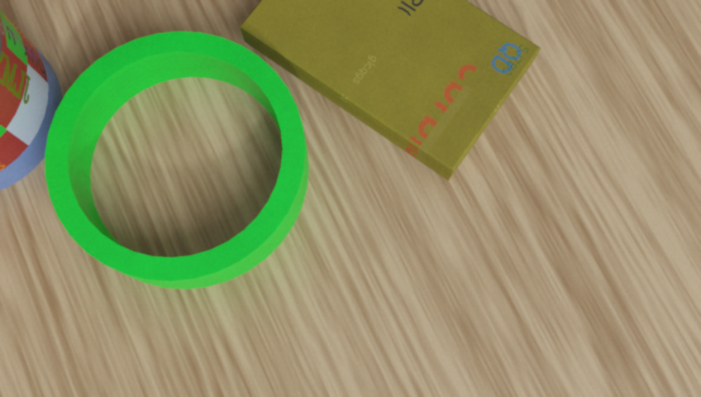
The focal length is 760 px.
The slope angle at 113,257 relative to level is 0 deg.
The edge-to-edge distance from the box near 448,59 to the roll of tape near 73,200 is 0.3 inches.
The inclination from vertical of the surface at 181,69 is 0 deg.
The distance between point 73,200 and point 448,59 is 5.7 inches.
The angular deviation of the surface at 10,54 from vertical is 0 deg.
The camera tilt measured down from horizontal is 77 deg.
